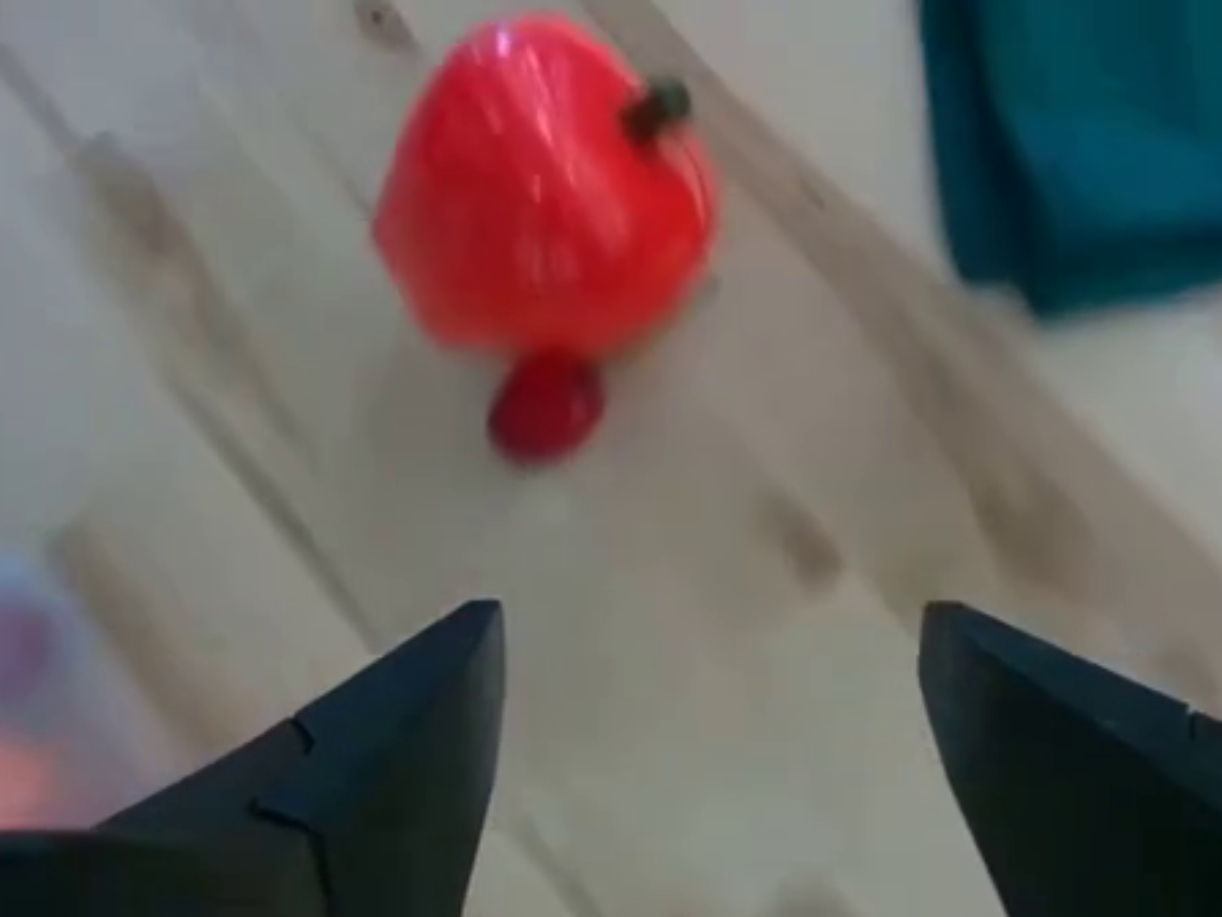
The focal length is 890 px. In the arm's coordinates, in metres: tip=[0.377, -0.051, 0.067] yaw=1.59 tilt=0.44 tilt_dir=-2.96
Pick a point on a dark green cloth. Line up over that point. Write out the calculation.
Dark green cloth: pixel (1182, 137)
Spot straight below the gripper: (735, 608)
Offset right in the image ≈ 0.087 m
Offset up in the image ≈ 0.092 m
Image right, in the arm's axes = (cos(yaw), sin(yaw)) = (cos(1.59), sin(1.59)) = (-0.019, 1.000)
Image up, in the arm's axes = (-sin(yaw), cos(yaw)) = (-1.000, -0.019)
Move = offset right × image right + offset up × image up = 0.087 × (-0.019, 1.000) + 0.092 × (-1.000, -0.019) = (-0.094, 0.085) m
Target = tip + move = (0.377, -0.051) + (-0.094, 0.085) = (0.283, 0.034) m
Distance to move = √((-0.094)² + 0.085²) = 0.127 m
Lined up before moving (within 0.02 m)? 0.127 ≥ 0.02, so no
